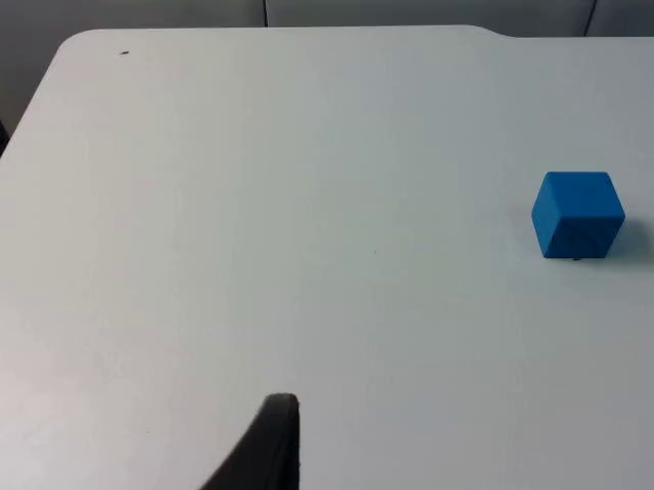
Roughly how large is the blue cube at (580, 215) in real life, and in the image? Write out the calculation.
Real size ≈ 7.5 cm
Opposite edges: (531, 215), (624, 215)
Size in the image = 624 - 531 = 93 px
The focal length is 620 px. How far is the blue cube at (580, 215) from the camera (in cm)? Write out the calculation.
Distance from the camera = focal length * real size / size in the image = 620 * 7.5 / 93 = 50.0 cm
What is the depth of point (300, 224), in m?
0.546
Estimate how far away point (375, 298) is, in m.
0.492
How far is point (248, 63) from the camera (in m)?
0.710
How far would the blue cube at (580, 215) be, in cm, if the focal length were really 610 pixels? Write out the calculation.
Distance from the camera = focal length * real size / size in the image = 610 * 7.5 / 93 = 49.2 cm
